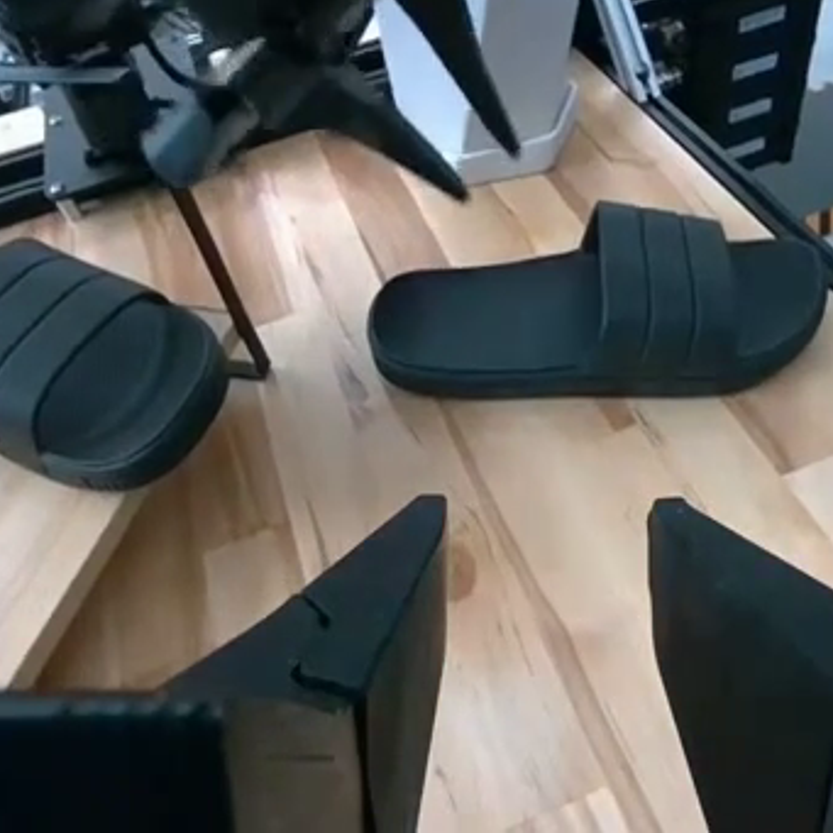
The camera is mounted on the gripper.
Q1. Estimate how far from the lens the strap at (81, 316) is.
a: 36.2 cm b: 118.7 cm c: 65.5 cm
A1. a: 36.2 cm

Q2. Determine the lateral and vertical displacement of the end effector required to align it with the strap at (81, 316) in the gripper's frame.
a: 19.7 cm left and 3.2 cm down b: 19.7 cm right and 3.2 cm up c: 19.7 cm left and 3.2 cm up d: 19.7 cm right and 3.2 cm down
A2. a: 19.7 cm left and 3.2 cm down

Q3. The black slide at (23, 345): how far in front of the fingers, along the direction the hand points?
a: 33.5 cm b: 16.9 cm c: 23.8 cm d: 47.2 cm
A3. c: 23.8 cm

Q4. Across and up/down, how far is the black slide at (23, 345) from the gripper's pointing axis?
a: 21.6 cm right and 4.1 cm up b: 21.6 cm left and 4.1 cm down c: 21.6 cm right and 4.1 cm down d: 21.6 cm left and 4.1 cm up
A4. b: 21.6 cm left and 4.1 cm down

